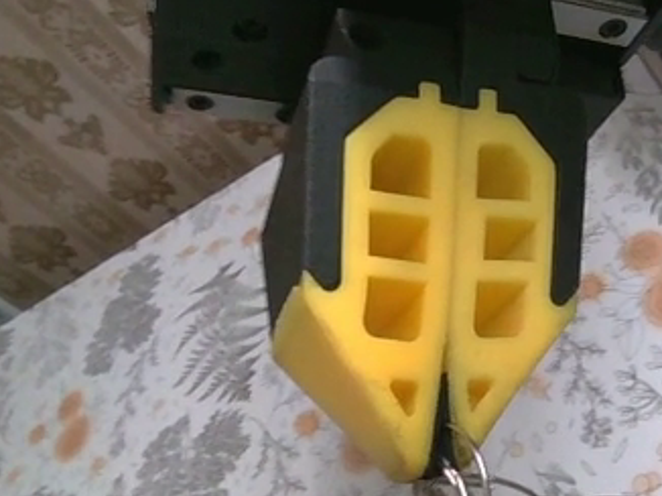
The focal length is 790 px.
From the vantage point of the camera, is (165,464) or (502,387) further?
(165,464)

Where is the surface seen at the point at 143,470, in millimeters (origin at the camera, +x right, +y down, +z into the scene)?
(-137, 164, 594)

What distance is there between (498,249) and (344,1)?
2.04 inches

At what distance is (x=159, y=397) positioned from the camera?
0.637 metres

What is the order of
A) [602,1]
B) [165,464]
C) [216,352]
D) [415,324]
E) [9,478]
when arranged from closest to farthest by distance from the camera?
[415,324] < [602,1] < [165,464] < [216,352] < [9,478]

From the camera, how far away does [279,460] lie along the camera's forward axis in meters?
0.516

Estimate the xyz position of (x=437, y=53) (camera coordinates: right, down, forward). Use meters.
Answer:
(0.019, -0.034, 0.142)

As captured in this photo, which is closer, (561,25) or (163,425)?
(561,25)

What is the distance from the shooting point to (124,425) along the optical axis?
0.642m

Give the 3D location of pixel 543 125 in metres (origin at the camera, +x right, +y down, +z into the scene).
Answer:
(0.038, -0.022, 0.140)

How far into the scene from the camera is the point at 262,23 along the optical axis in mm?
151

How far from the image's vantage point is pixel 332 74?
13.1cm

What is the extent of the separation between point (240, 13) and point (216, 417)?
469 millimetres

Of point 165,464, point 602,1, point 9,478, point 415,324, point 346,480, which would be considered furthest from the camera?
point 9,478

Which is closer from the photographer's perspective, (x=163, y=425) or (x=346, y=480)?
(x=346, y=480)

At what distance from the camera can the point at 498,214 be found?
136mm

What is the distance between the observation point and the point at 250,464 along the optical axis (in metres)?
0.530

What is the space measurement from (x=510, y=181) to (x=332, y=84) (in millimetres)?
37

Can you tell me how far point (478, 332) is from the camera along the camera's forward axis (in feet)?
0.477

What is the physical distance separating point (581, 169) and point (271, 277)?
0.061 meters

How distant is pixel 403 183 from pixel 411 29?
28 millimetres

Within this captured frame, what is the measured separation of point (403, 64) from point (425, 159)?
0.67 inches

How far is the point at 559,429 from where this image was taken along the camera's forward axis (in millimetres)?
404
